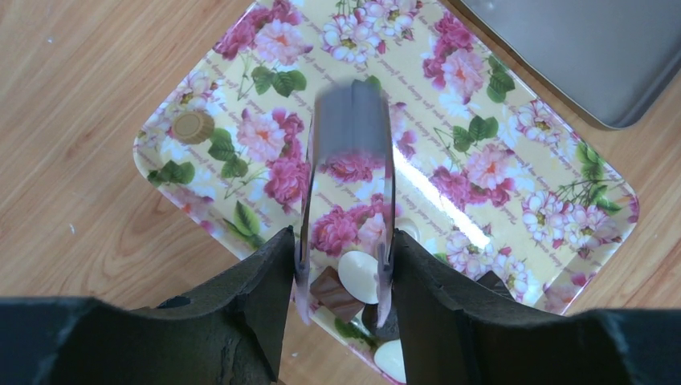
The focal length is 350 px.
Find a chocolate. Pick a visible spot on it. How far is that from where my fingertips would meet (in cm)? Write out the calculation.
Where the fingertips would meet: pixel (343, 236), depth: about 14.9 cm
Chocolate: pixel (344, 305), depth: about 23.0 cm
Ahead = object depth - fingertip depth = 23.0 - 14.9 = 8.1 cm
Right of the fingertips: about 0.0 cm
Down from the fingertips: about 5.5 cm
Total distance = sqrt(ahead^2 + right^2 + down^2) = sqrt(8.1^2 + 0.0^2 + 5.5^2) = 9.8 cm
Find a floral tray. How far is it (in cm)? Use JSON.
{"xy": [504, 182], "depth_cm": 24.8}
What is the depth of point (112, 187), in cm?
23.3
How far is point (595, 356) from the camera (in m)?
0.035
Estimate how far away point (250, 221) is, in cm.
23.7
